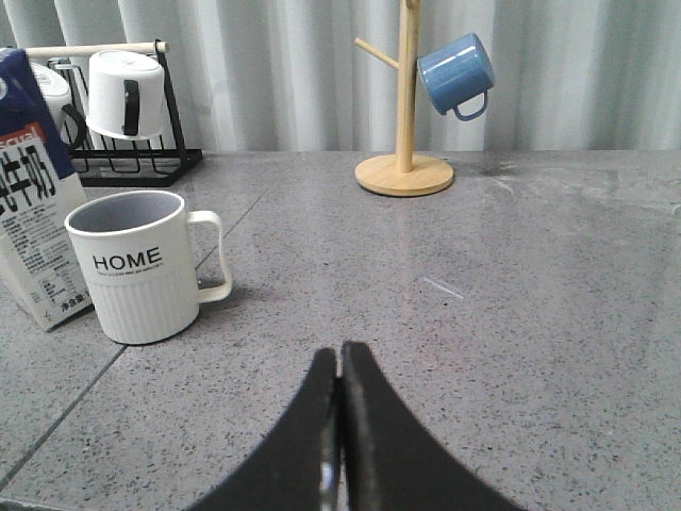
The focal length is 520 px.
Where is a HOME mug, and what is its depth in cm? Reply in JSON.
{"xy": [129, 234], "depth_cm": 35.2}
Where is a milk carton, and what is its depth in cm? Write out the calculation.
Location: (40, 188)
Edge pixels: (35, 77), (47, 329)
Size in the image = sqrt((47 - 35)^2 + (329 - 77)^2) = 252 px
Actual size: about 19.3 cm
Depth = focal length * actual size / size in the image = 520 * 19.3 / 252 = 39.8 cm
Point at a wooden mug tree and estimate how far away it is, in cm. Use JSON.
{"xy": [400, 175], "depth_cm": 66.8}
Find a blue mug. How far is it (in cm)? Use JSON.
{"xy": [458, 73], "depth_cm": 58.3}
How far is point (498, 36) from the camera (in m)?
0.724
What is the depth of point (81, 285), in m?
0.428
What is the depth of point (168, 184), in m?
0.712
